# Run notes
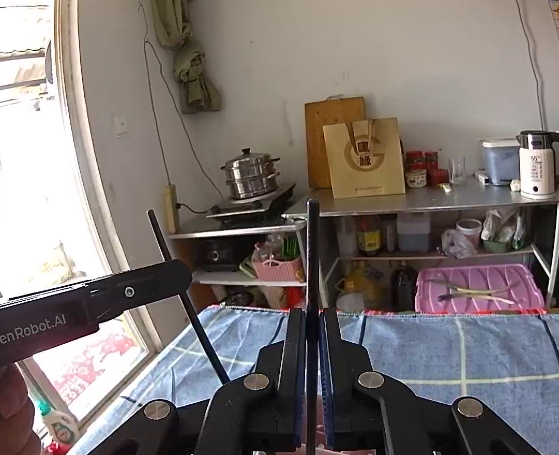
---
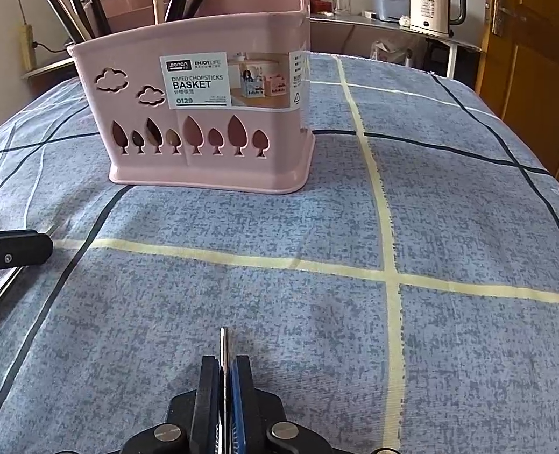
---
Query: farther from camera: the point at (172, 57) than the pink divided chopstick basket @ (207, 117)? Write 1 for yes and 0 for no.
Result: 0
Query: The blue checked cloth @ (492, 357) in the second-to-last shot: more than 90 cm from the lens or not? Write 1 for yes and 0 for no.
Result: 0
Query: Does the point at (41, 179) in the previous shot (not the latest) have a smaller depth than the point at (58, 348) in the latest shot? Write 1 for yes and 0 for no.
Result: 0
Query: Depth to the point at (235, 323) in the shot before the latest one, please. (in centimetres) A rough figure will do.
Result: 63 cm
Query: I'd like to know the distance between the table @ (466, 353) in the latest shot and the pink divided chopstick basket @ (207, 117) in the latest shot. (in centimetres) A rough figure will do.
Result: 18 cm
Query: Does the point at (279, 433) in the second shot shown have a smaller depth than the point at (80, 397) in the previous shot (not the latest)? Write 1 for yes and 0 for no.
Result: 1
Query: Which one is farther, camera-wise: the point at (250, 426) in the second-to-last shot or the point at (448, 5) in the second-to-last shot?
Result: the point at (448, 5) in the second-to-last shot
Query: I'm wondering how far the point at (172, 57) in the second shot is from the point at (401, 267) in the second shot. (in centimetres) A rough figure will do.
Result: 16 cm
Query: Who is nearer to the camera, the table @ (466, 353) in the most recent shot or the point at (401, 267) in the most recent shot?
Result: the table @ (466, 353) in the most recent shot
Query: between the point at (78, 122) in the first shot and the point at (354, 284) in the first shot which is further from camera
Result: the point at (354, 284) in the first shot
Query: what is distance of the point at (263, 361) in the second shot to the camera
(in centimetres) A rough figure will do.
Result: 12 cm
